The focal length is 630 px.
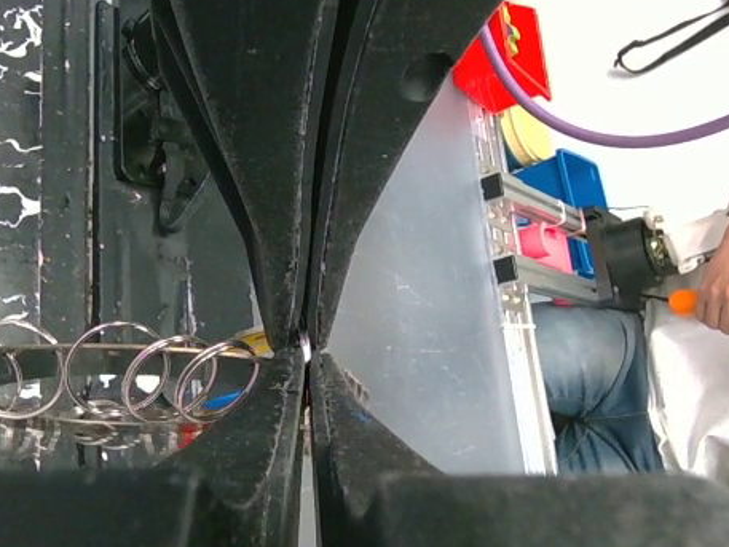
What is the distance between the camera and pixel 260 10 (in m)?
0.078

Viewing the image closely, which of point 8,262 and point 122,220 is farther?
point 122,220

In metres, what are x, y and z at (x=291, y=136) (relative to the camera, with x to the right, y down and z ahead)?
(-0.012, -0.022, 0.100)

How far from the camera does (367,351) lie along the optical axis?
546 mm

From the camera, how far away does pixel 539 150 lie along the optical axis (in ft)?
6.738

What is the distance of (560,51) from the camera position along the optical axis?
2454 mm

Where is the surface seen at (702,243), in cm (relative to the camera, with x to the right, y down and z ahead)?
(48.4, -4.3, 93.4)

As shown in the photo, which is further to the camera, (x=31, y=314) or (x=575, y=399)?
(x=575, y=399)

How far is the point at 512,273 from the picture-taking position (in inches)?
30.15

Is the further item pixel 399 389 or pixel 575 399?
pixel 575 399

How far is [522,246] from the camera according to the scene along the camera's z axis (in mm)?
833

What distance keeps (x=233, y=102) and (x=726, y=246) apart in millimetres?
892

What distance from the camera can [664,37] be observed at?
2250 millimetres

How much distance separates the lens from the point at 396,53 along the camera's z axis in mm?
91

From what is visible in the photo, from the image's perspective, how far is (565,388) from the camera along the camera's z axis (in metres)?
0.948

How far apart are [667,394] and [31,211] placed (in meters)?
0.909

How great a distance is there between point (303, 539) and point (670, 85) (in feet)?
8.076

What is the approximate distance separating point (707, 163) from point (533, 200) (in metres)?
1.557

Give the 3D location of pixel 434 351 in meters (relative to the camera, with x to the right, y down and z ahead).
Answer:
(0.069, 0.078, 0.627)

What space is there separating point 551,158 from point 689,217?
1125 mm

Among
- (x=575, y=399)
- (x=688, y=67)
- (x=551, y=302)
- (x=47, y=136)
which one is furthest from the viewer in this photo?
(x=688, y=67)

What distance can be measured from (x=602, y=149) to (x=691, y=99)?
1.014 feet

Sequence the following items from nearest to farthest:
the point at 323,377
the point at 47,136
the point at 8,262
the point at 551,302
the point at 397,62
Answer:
1. the point at 397,62
2. the point at 323,377
3. the point at 8,262
4. the point at 47,136
5. the point at 551,302
